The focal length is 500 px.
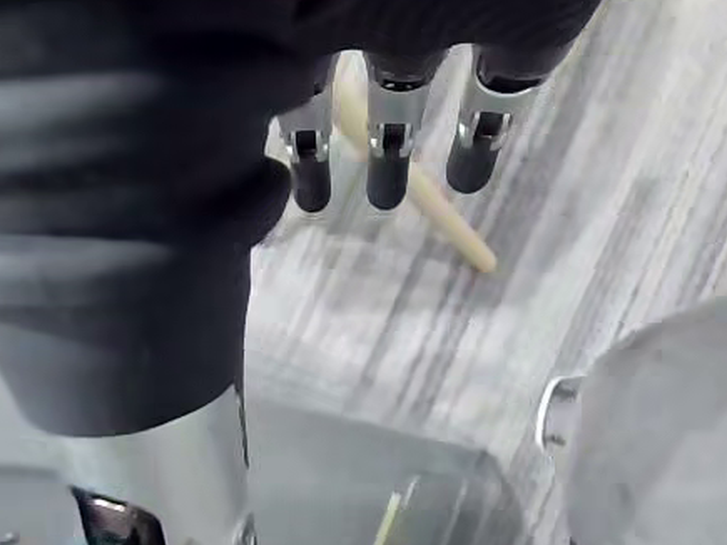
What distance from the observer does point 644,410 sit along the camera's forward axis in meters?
0.151

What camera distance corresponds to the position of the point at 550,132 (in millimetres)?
607

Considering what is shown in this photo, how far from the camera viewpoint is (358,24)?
2.73 inches

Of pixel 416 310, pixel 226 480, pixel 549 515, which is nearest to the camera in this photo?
pixel 226 480

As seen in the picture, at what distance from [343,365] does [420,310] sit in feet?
0.405

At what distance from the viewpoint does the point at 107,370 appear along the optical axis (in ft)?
0.203

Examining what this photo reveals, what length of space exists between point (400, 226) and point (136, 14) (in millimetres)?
629

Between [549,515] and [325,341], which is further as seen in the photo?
[325,341]

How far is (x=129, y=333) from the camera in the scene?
0.196 feet

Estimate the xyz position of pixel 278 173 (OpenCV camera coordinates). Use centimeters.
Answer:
(-1.2, -1.3, 6.9)

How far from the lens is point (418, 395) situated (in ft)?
1.858

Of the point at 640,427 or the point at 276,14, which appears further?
the point at 640,427

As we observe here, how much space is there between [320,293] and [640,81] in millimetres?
439

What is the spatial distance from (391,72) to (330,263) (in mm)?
589

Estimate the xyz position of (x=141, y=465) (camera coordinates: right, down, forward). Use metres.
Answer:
(-0.033, 0.028, 0.070)

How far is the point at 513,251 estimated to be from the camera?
1.884 ft

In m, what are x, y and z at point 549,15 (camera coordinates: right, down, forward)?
(0.027, -0.038, 0.081)

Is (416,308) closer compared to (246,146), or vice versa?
(246,146)

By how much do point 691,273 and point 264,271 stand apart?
0.544 metres

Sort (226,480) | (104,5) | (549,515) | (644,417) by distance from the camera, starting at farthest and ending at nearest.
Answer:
(549,515) > (644,417) > (226,480) > (104,5)

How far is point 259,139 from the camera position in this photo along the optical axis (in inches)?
2.47

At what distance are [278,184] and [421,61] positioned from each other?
4.9cm

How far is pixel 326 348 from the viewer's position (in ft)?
2.184
